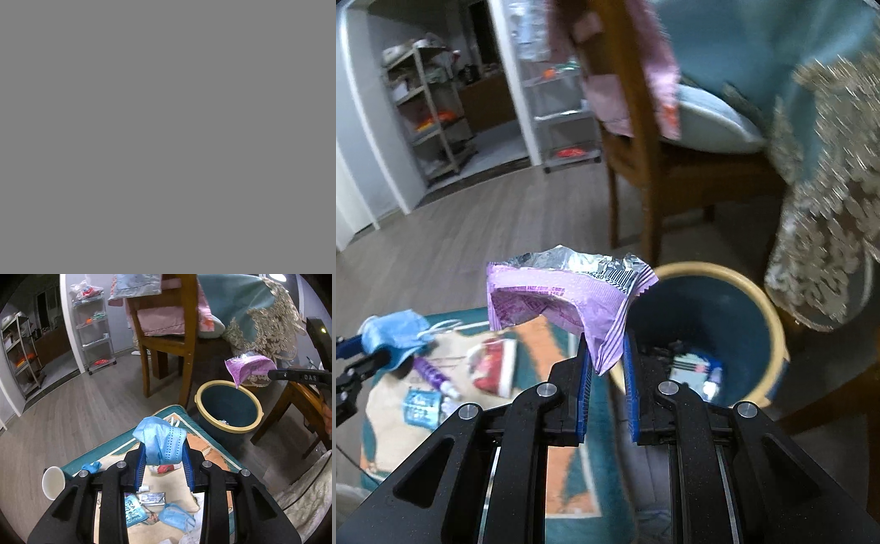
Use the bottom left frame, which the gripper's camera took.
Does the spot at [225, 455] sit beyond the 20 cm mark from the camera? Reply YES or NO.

YES

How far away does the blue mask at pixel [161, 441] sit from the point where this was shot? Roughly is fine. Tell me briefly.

Looks like 12 cm.

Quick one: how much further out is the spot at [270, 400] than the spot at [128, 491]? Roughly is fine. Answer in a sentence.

I'd say 73 cm.

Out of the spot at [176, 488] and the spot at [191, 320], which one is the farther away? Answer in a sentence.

The spot at [191, 320] lies farther out.

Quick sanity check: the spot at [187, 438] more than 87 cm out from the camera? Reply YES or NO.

NO

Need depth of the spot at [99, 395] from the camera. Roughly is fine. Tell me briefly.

93 cm.

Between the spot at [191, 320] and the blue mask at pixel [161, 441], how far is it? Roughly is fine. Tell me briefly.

Around 40 cm.

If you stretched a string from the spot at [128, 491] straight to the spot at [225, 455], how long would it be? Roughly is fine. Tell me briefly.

approx 32 cm

